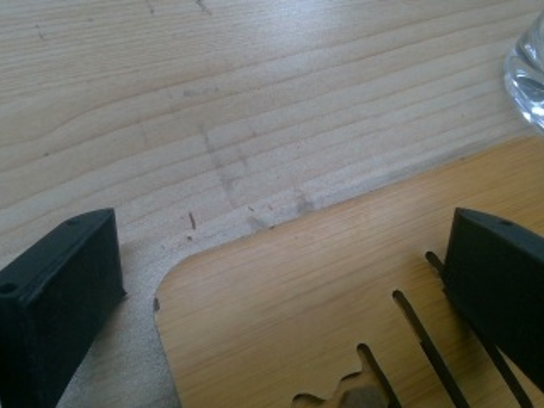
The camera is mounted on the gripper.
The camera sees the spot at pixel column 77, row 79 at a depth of 12.4 centimetres.
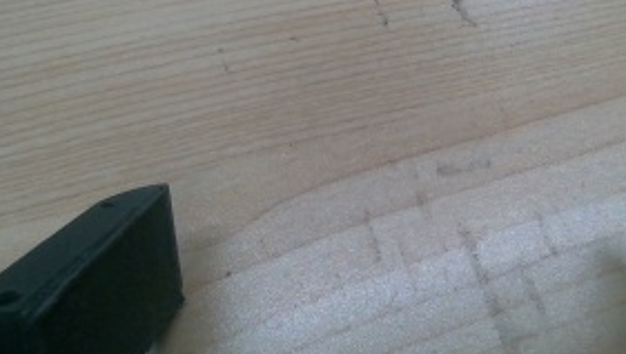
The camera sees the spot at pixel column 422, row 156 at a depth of 10.8 centimetres.
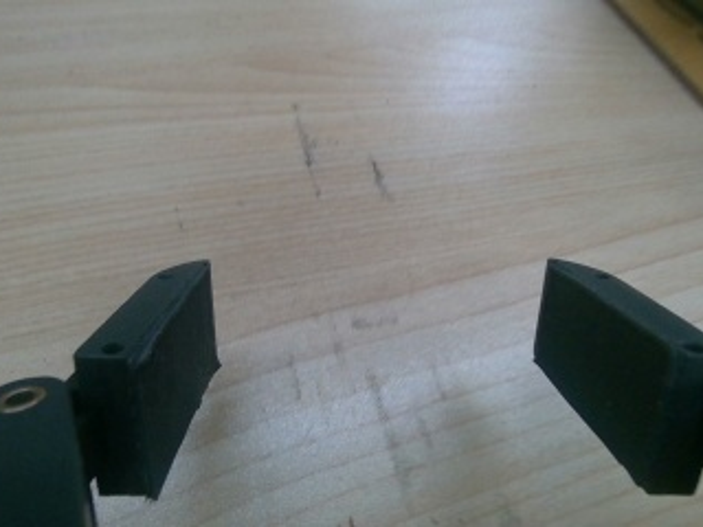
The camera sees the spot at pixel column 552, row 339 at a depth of 9.6 centimetres.
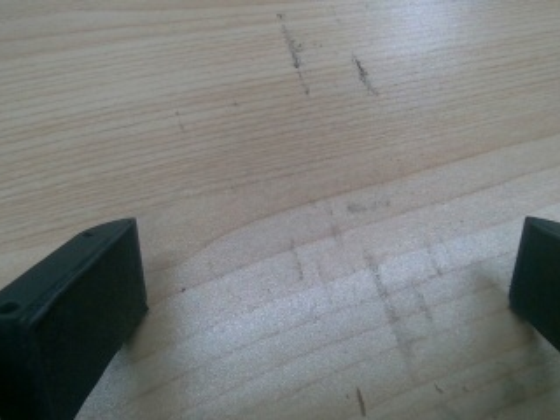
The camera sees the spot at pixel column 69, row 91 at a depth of 13.0 centimetres.
